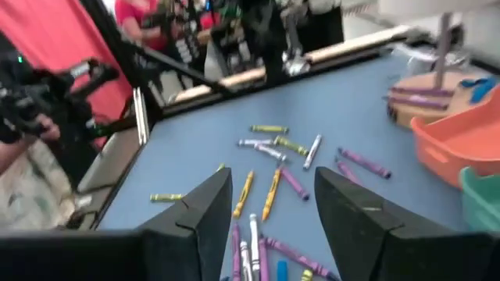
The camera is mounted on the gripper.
Q1. does the gripper need to shift left to line up with the purple crayon near (x=355, y=157)
Reply YES or NO.
A1. NO

Q2. How far ahead of your fingertips is the yellow crayon near (x=237, y=213), counting only the way the gripper faces (millimetres)?
A2. 196

Q3. I want to know the distance between the gripper fingertips and the wooden disc. Give it in millimetres.
A3. 358

Q4. How much should the hand move in the plane perpendicular to the gripper's axis to point right at the yellow crayon near (x=237, y=213) (millimetres)? Positive means right and up.
A4. -28, -162

Q5. The purple crayon near (x=355, y=157) is how far from the camera (millimetres)?
A5. 370

